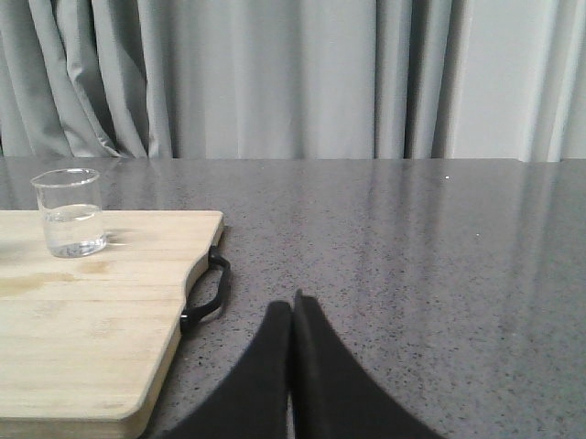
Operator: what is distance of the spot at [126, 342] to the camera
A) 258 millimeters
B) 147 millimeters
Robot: A) 258 millimeters
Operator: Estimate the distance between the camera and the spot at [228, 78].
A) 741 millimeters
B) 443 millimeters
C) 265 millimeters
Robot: A) 741 millimeters
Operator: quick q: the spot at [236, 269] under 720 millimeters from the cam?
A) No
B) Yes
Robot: B) Yes
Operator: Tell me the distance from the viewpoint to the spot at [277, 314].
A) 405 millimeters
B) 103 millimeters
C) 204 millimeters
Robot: B) 103 millimeters
